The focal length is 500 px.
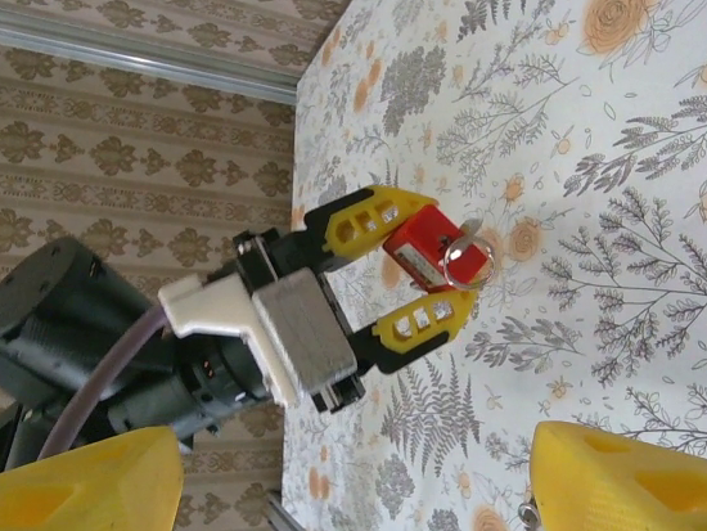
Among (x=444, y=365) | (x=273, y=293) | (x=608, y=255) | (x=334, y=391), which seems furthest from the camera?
(x=444, y=365)

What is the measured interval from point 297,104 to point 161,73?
9.69 inches

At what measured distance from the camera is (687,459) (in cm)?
7.4

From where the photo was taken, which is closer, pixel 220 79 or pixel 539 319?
pixel 539 319

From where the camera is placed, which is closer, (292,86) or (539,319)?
(539,319)

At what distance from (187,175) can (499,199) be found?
2.149 feet

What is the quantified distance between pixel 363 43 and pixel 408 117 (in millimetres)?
183

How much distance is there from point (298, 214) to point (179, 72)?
0.340m

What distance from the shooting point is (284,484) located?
77.3 cm

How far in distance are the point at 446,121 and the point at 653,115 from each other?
0.651 feet

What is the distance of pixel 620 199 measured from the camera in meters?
0.270

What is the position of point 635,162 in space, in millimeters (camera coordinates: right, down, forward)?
(148, -54, 262)

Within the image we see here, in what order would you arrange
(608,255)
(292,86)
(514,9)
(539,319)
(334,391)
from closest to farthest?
(334,391)
(608,255)
(539,319)
(514,9)
(292,86)

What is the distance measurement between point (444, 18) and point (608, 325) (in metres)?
0.316

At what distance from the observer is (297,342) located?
0.177 m

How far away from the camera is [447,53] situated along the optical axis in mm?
439

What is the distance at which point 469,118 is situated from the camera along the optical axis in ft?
1.316

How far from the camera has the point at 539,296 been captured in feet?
1.047

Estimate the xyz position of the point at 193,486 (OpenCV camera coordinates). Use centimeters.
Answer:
(-25.7, 35.5, 80.4)

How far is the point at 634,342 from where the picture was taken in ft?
0.840

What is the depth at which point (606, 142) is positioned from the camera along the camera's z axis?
280 mm

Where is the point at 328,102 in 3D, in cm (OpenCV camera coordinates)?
(-3.7, -23.7, 72.6)

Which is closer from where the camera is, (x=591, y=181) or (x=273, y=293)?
(x=273, y=293)
